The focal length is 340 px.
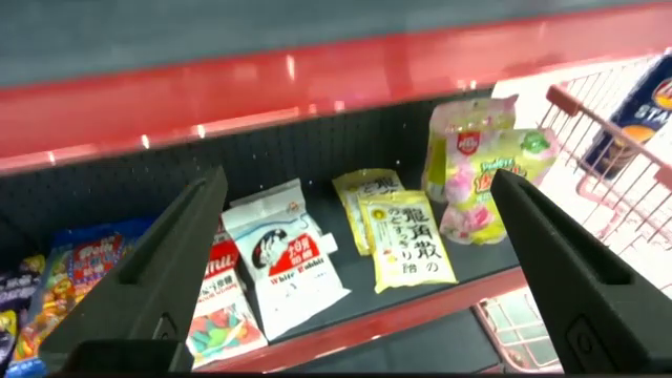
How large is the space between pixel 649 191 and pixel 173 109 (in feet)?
1.993

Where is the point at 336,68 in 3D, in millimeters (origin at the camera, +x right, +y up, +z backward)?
(1, 78, -211)

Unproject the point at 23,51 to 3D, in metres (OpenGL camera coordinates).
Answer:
(-0.180, 0.084, -0.198)

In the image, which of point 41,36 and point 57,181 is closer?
point 41,36

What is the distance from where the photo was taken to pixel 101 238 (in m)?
0.566

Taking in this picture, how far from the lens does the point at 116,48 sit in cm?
20.0

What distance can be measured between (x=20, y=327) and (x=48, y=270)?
3.19 inches

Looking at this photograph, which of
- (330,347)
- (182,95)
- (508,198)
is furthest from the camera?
(330,347)

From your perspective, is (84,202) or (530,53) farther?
(84,202)

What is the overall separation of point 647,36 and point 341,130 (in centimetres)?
42.9

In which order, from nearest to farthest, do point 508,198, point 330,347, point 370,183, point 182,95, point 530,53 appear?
point 508,198, point 182,95, point 530,53, point 330,347, point 370,183

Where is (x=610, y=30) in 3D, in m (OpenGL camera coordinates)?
(0.205, 0.123, -0.255)

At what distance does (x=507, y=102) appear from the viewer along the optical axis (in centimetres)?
57.5

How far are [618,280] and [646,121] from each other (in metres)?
0.584

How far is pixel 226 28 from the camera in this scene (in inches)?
8.47

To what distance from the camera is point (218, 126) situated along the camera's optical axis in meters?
0.204

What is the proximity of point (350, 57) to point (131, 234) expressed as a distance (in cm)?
52.8

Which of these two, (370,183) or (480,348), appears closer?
(370,183)

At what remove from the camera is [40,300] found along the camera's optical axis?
1.609 ft

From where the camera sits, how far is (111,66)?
0.616ft

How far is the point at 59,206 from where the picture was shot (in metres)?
0.549

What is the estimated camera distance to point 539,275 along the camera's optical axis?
3.95 inches

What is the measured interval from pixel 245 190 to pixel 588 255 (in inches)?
23.76
